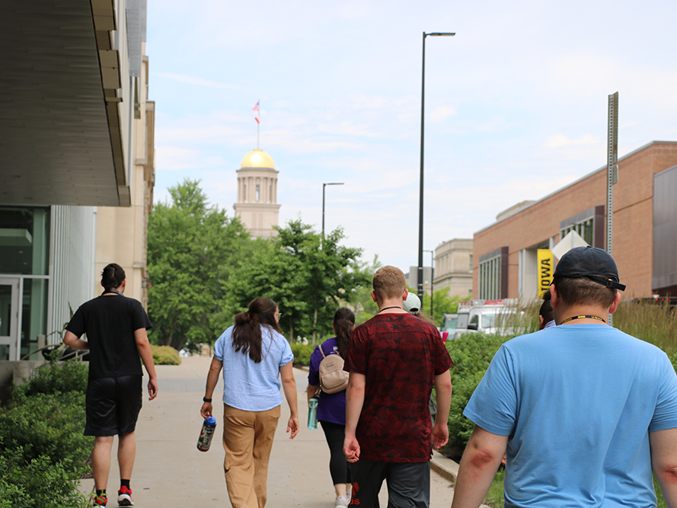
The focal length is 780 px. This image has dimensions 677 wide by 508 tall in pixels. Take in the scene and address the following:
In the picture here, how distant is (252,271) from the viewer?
1405 inches

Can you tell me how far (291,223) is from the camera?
34.5 m

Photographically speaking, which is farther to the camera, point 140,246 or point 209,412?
point 140,246

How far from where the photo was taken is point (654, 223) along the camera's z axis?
43.7m

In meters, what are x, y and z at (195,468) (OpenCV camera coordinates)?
(-1.59, 2.39, 8.69)

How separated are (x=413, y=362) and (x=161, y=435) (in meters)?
7.48

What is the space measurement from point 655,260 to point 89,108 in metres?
40.2

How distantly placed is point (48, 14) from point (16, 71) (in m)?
1.42

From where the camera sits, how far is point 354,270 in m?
32.9

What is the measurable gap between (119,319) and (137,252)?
34.5 meters

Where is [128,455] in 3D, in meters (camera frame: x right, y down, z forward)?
(-1.71, 1.64, 6.37)

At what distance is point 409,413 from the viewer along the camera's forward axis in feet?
15.0

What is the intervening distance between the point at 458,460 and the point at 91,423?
4.52 meters

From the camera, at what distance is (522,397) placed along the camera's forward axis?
2.48 m

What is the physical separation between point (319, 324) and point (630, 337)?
3036 cm

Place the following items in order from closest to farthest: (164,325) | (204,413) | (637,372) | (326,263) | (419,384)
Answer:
(637,372)
(419,384)
(204,413)
(326,263)
(164,325)

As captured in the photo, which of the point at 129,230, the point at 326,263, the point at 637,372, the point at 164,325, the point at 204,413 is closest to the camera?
the point at 637,372

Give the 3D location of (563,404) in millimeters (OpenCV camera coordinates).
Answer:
(698, 467, 2429)

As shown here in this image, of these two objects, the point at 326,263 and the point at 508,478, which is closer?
the point at 508,478

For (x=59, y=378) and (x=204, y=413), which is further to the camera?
(x=59, y=378)

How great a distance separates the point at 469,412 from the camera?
2575mm

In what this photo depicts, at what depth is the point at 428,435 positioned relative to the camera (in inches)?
181

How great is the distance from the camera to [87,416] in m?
6.24
